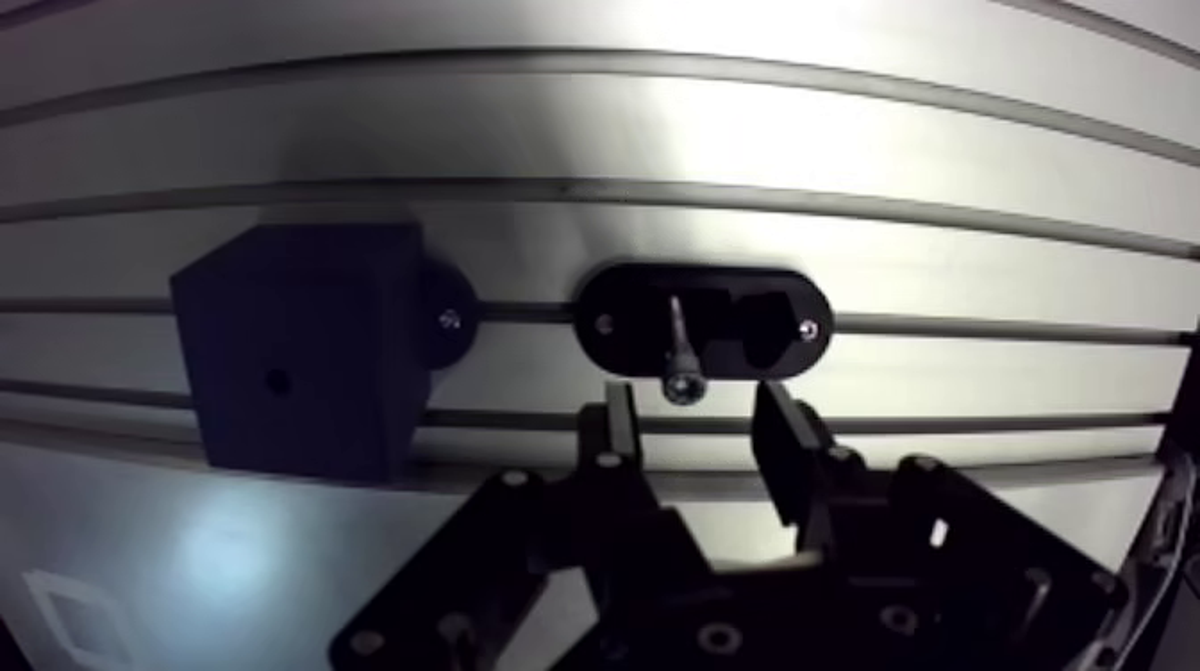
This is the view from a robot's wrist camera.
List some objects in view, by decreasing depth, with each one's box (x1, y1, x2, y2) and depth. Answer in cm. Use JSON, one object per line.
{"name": "black oval holder", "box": [573, 262, 834, 380], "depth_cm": 26.4}
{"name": "metal bolt", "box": [662, 296, 707, 405], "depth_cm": 22.8}

